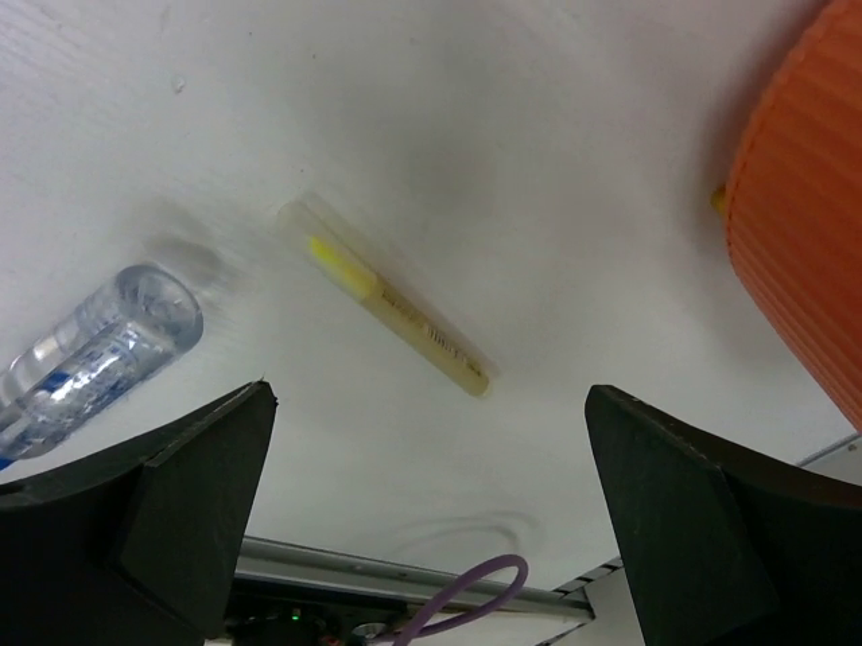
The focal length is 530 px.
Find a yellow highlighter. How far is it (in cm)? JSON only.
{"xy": [321, 245], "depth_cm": 16.9}
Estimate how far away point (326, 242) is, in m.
0.169
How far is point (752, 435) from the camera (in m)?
0.300
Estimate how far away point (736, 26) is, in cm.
14.1
